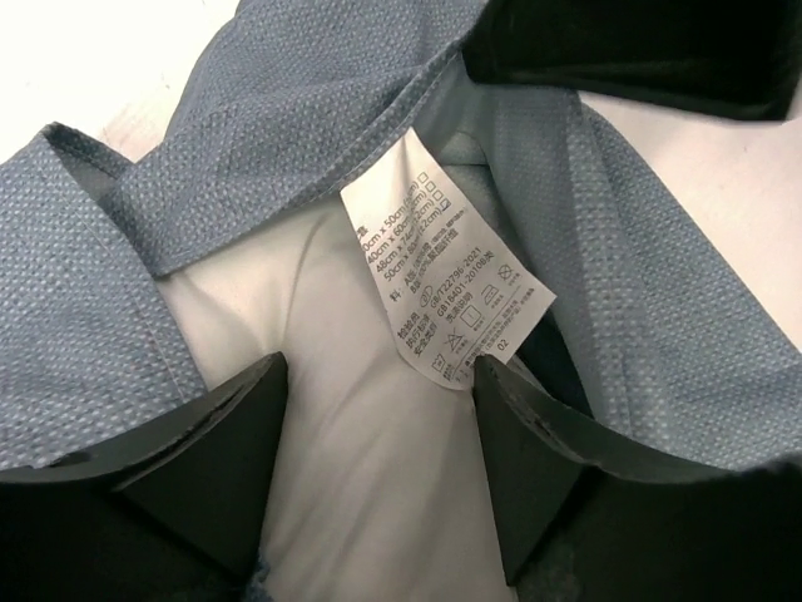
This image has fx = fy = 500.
- So in this frame, is the printed care tag off to the left or the right of the gripper?
= right
- On screen, must the white pillow @ (x=364, y=464) move down or up to reach the printed care tag?
= up
